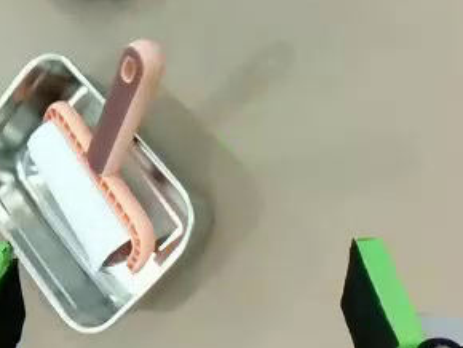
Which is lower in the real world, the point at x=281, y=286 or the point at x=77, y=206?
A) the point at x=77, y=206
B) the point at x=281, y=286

B

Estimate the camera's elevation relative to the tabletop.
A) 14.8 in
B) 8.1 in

A

